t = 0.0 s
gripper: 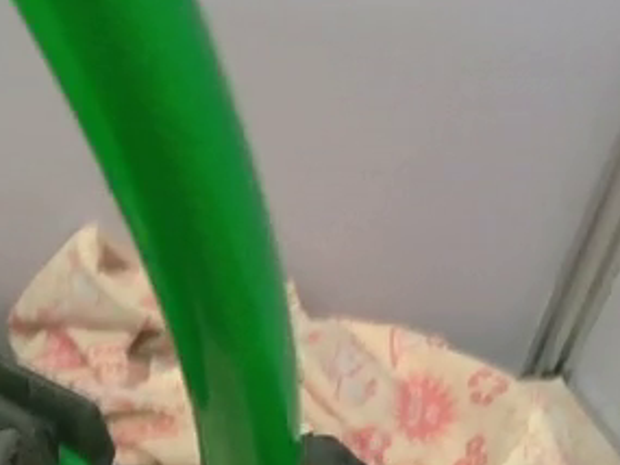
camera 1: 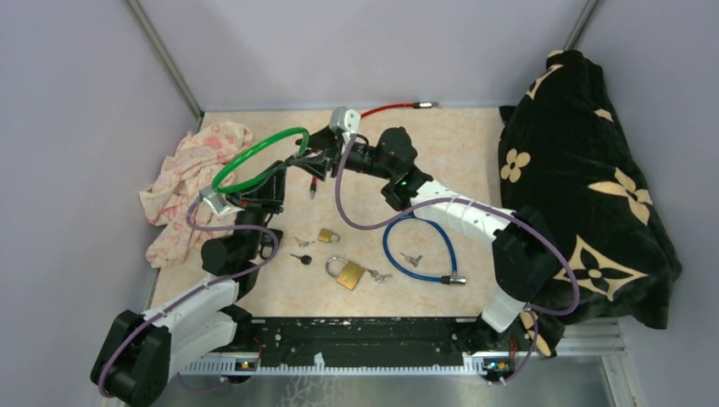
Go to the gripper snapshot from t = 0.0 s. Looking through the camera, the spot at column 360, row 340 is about 70.6 cm away.
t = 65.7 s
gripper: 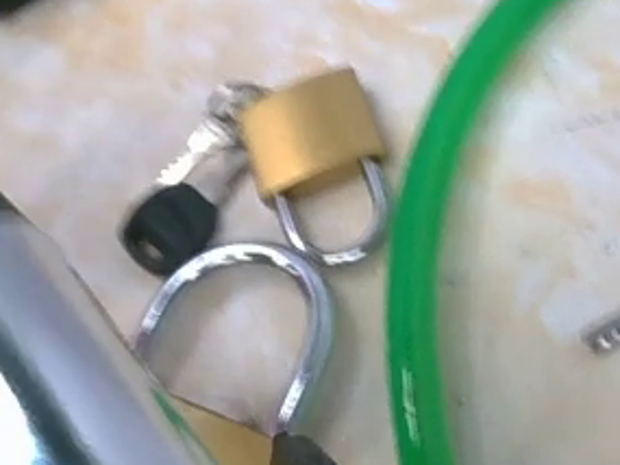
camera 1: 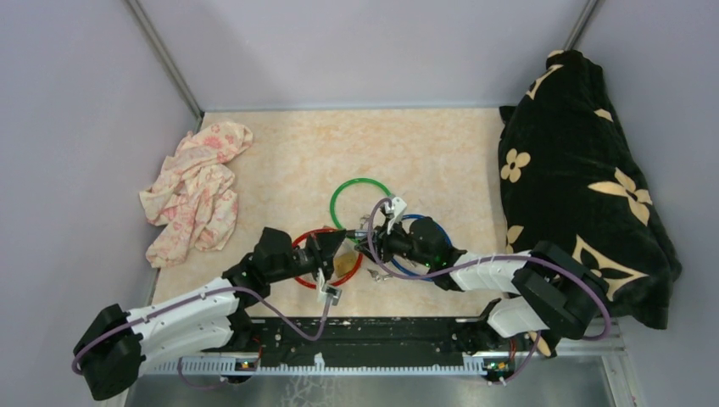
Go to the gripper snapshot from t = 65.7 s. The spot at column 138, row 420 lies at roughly 9.3 cm from the camera.
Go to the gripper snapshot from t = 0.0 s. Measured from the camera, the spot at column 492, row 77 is 70.4 cm away.
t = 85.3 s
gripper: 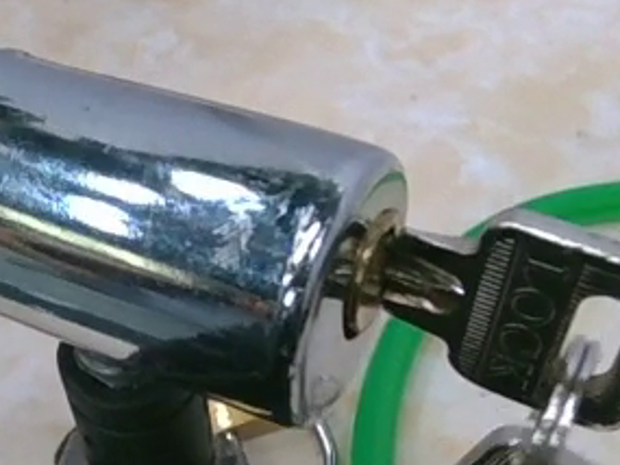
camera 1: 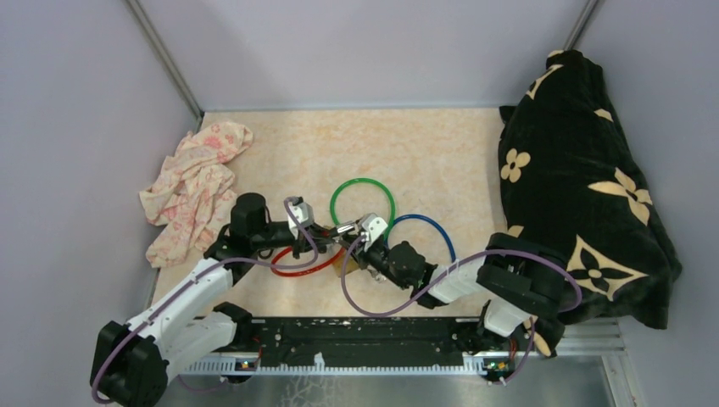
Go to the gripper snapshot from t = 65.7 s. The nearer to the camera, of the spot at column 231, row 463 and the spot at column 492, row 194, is the spot at column 231, row 463.
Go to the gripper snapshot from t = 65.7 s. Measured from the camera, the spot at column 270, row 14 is 31.2 cm away.
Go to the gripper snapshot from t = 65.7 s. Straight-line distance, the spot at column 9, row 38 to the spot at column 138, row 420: 28.4 cm.
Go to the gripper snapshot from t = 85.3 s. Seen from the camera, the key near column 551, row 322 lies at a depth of 7.4 cm.
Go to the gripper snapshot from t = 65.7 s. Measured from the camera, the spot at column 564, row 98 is 26.6 cm away.
